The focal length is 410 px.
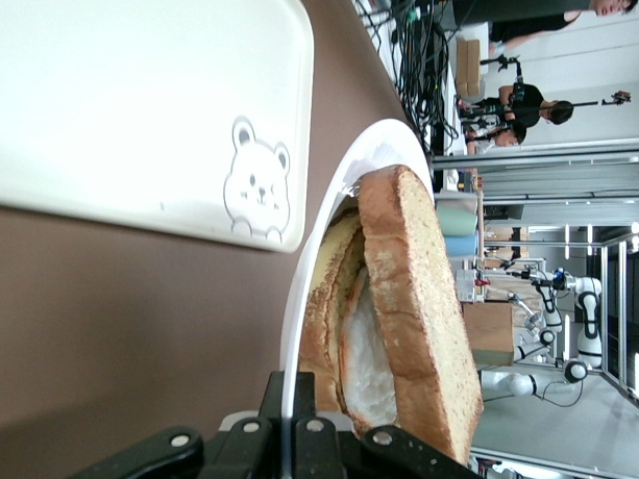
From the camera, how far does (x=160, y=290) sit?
265 mm

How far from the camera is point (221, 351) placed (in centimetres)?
32.6

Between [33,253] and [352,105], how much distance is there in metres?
0.52

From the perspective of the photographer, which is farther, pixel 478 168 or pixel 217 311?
pixel 478 168

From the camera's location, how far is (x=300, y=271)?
0.520 ft

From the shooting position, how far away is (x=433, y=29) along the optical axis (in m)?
1.09

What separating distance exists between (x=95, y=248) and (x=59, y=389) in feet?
0.24

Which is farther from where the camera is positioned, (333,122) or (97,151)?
(333,122)

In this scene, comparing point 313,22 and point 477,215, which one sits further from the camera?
point 477,215

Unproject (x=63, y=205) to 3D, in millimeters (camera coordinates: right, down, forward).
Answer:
(-129, -17, 201)

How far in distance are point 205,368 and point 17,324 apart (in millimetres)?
148

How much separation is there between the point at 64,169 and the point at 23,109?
1.22 inches

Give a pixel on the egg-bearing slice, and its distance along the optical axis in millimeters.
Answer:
[368,354], 199 millimeters

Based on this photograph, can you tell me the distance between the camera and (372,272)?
17.8 centimetres

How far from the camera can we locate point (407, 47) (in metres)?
0.94

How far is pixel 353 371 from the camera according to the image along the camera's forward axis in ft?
0.62

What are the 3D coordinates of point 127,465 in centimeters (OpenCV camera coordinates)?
(-4.7, 5.6, 9.7)

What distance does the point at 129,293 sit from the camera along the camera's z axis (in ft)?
0.80
